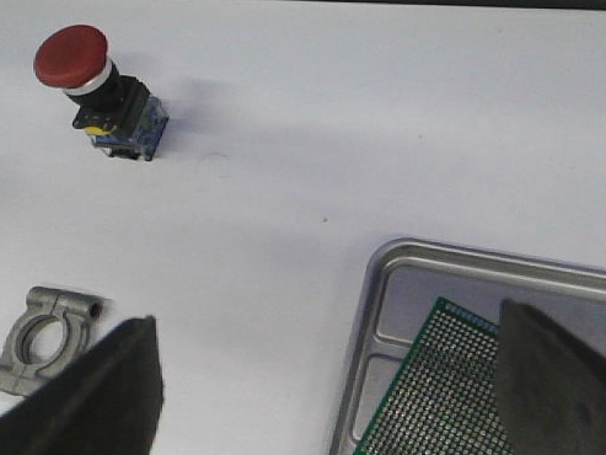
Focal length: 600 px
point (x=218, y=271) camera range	0.312 meters.
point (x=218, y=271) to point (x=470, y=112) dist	0.157 meters.
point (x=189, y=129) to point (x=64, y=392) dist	0.285 meters.
